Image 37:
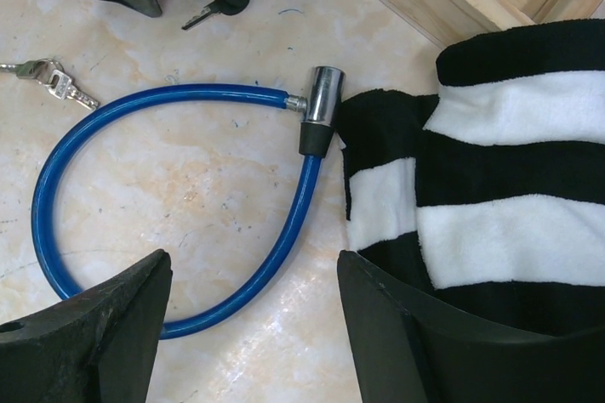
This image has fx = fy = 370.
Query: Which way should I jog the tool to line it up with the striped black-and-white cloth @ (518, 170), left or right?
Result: right
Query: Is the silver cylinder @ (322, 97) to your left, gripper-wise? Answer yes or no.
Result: no
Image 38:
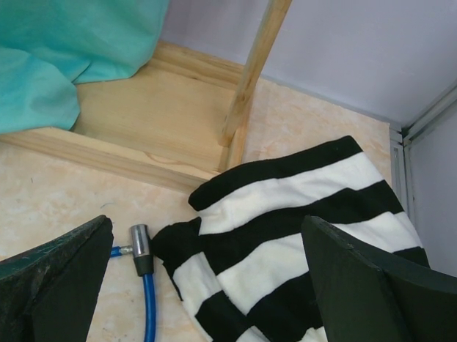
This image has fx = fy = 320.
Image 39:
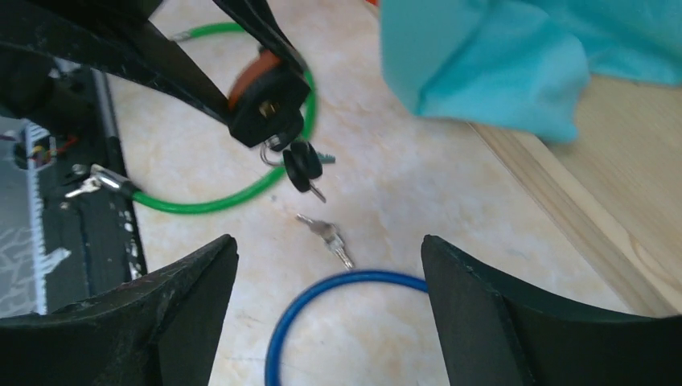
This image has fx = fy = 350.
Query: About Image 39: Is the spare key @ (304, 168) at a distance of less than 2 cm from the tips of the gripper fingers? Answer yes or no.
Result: no
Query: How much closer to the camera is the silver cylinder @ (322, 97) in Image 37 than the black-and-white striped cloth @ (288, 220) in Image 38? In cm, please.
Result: 17.1
